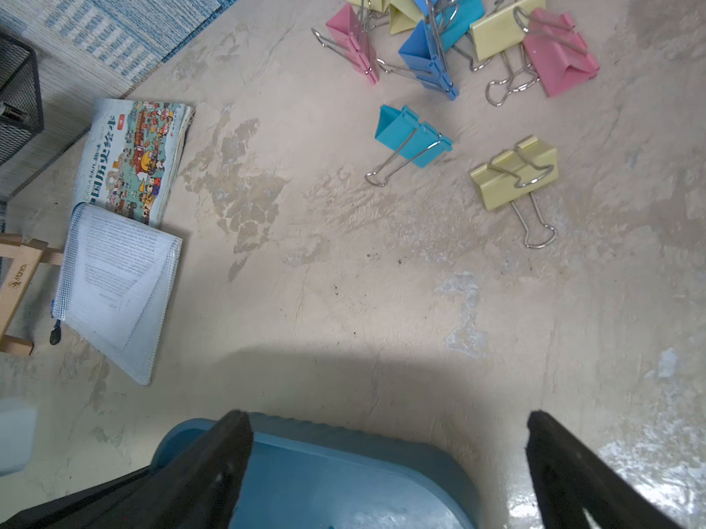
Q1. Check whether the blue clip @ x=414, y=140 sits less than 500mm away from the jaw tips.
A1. yes

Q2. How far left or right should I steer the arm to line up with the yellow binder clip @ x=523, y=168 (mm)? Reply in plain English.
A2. Roughly 89mm right.

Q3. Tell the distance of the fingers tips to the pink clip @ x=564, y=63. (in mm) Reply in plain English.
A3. Distance is 234mm.

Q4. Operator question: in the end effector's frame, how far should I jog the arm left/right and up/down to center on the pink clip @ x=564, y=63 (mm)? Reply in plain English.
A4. Go 116mm right and 110mm up.

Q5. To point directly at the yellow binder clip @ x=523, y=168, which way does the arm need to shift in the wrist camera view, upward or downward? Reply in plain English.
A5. I'd say up.

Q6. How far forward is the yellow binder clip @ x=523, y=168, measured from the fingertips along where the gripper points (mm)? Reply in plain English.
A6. Around 144mm to go.

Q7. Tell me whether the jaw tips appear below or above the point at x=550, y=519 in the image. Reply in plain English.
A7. The jaw tips appear above the point at x=550, y=519 in the image.

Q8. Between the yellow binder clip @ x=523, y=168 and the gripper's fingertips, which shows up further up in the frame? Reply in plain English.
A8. The yellow binder clip @ x=523, y=168 is further up in the frame.

